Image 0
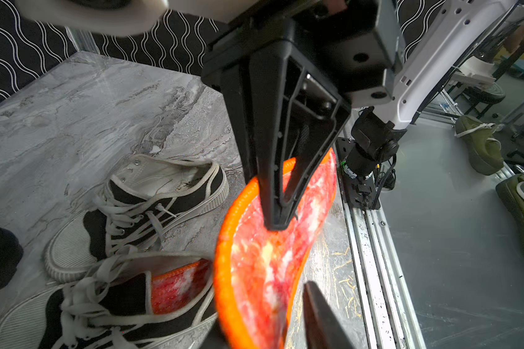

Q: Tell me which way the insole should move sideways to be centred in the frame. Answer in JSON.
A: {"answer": "right"}
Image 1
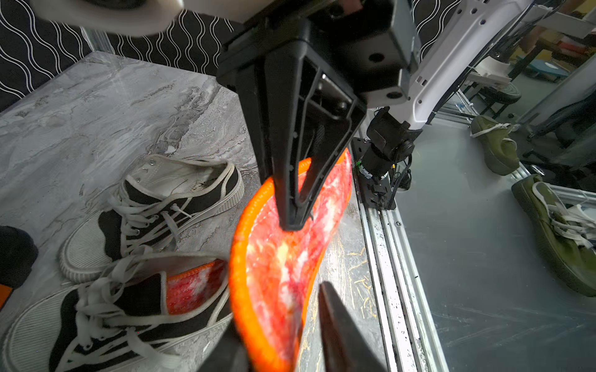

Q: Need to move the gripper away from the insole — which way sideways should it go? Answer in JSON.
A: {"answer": "right"}
